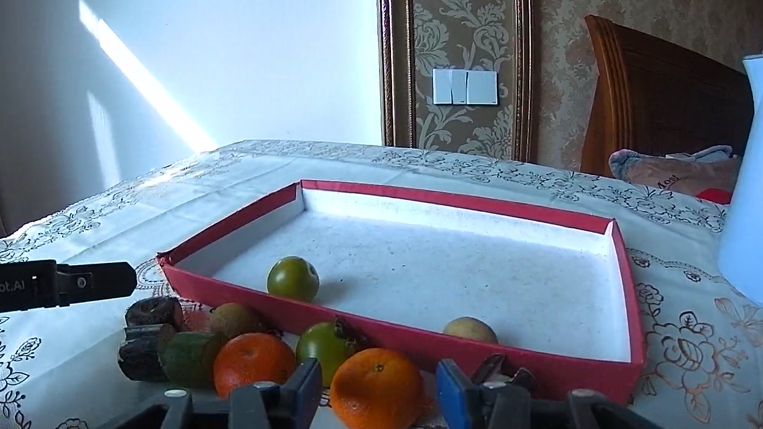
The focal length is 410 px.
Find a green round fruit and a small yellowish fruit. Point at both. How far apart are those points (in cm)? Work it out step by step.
Green round fruit: pixel (293, 279), depth ≈ 25.8 cm
Small yellowish fruit: pixel (470, 329), depth ≈ 20.5 cm
Gap across the image ≈ 10.5 cm
Depth gap = 25.8 - 20.5 = 5.3 cm
Distance = √(gap across the image² + depth gap²) = √(10.5² + 5.3²) = 11.8 cm
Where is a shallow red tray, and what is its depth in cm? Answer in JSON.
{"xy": [581, 372], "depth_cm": 17.0}
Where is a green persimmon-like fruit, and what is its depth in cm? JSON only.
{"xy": [328, 345], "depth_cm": 19.8}
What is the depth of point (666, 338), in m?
0.220
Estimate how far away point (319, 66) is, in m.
0.894
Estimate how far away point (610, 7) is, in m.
0.927
